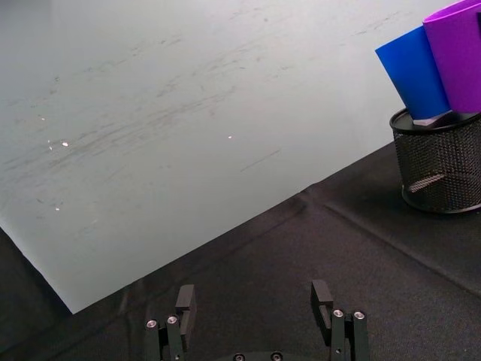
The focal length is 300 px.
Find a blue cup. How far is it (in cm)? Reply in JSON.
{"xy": [406, 58], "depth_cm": 25.8}
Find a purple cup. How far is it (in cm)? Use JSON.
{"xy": [453, 33], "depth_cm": 23.2}
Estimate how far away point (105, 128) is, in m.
0.61
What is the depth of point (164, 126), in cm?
65.1
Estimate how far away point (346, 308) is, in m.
0.26
